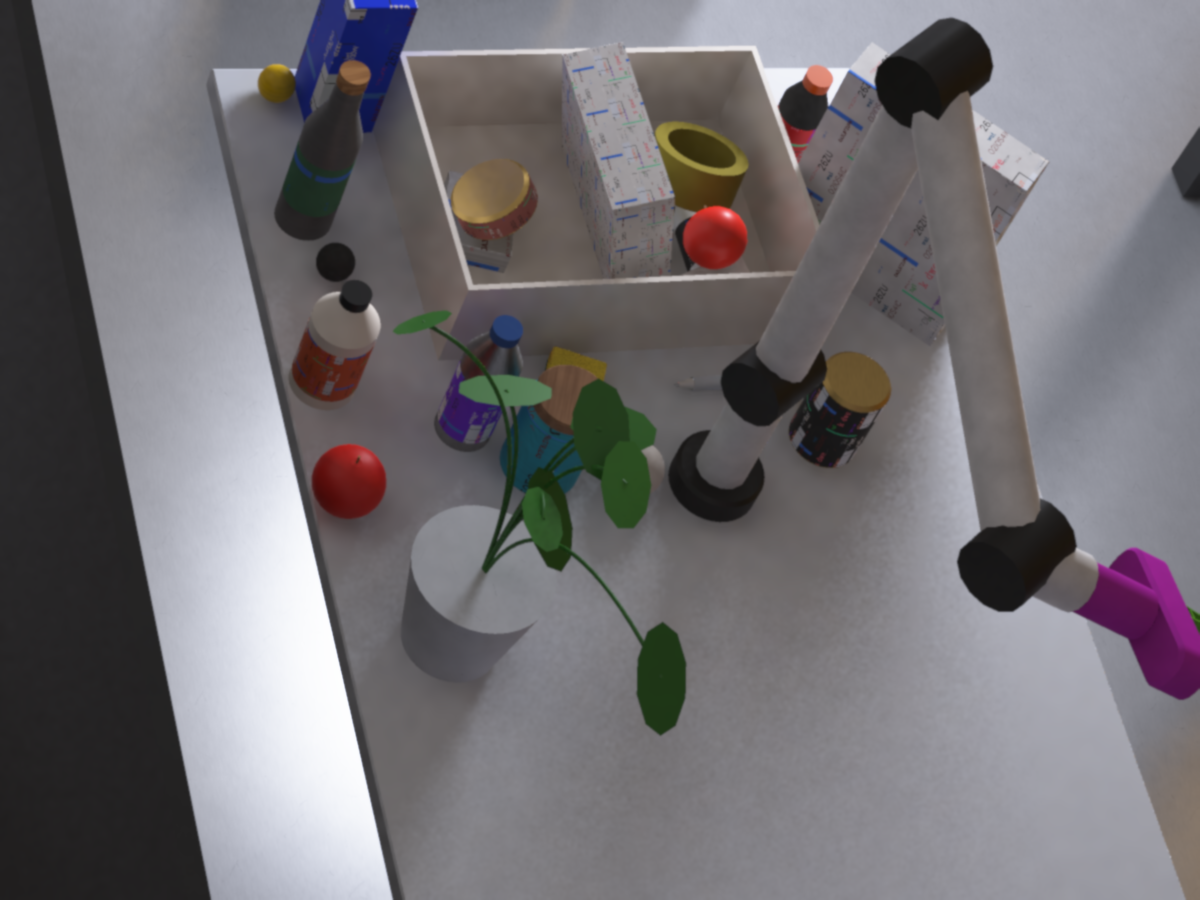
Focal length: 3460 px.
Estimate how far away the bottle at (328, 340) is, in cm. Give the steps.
True size ≈ 6.6 cm
Edge pixels: (304, 331), (368, 356)
Size in the image = √((368 - 304)² + (356 - 331)²) = 69 px
Distance = focal length · true size / size in the image = 3460 · 6.6 / 69 = 331.0 cm
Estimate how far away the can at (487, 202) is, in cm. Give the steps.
True size ≈ 8.3 cm
Edge pixels: (457, 217), (531, 181)
Size in the image = √((531 - 457)² + (217 - 181)²) = 82 px
Distance = focal length · true size / size in the image = 3460 · 8.3 / 82 = 350.2 cm
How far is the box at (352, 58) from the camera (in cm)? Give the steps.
True size ≈ 9.7 cm
Edge pixels: (306, 43), (393, 72)
Size in the image = √((393 - 306)² + (72 - 43)²) = 92 px
Distance = focal length · true size / size in the image = 3460 · 9.7 / 92 = 364.8 cm
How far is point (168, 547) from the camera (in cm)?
432.6
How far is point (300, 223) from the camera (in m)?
3.48
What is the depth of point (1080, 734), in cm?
343.6
